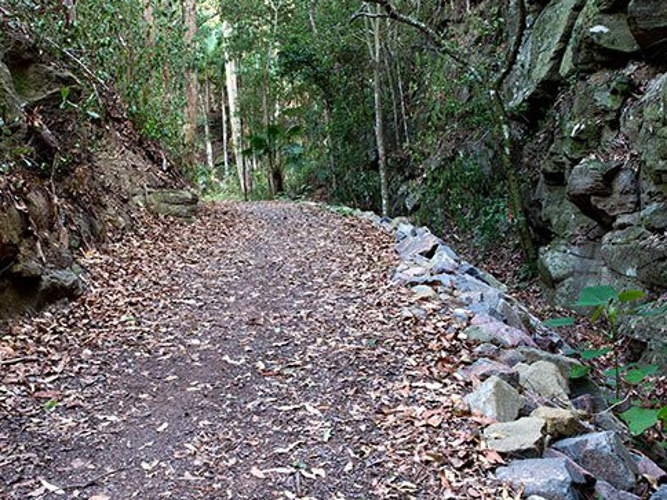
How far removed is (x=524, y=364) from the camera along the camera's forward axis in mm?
4841

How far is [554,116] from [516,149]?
0.93 meters

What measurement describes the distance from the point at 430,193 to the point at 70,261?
32.1 feet

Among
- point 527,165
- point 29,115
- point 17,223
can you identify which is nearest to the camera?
point 17,223

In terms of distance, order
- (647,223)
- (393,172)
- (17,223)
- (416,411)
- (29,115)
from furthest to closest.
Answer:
(393,172), (647,223), (29,115), (17,223), (416,411)

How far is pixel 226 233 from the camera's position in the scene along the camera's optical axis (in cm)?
1029

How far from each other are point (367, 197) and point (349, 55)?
154 inches

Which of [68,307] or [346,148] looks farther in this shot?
[346,148]

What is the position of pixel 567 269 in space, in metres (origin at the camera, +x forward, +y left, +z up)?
(9.36, -3.08, -0.23)

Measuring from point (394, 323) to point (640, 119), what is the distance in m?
4.91

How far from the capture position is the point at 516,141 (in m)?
11.1

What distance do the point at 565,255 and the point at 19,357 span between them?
7280 millimetres

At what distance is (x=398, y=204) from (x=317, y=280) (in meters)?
10.1

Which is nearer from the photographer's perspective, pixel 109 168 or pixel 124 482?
pixel 124 482

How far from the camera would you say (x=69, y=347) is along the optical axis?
479cm

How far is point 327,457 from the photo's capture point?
12.0 ft

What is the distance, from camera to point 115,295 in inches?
236

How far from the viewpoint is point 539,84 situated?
10.4 metres

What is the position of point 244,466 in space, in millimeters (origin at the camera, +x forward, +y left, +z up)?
(3580, 474, -1119)

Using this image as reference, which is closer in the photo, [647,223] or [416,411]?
[416,411]

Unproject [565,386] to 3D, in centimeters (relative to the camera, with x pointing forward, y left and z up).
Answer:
(488, -157, -92)

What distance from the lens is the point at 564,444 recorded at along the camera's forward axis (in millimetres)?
3982

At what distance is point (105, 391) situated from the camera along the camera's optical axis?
14.1ft
